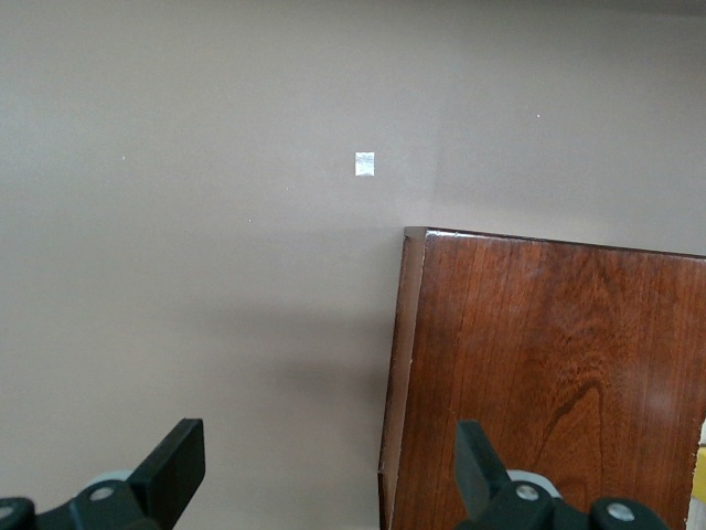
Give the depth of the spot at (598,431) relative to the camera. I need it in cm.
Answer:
36.4
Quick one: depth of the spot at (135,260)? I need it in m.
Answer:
0.568
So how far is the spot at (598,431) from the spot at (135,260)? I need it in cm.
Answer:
56.4
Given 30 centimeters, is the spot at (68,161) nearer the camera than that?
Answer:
no
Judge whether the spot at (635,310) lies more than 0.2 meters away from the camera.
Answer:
yes
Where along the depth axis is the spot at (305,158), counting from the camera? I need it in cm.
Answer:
55.1
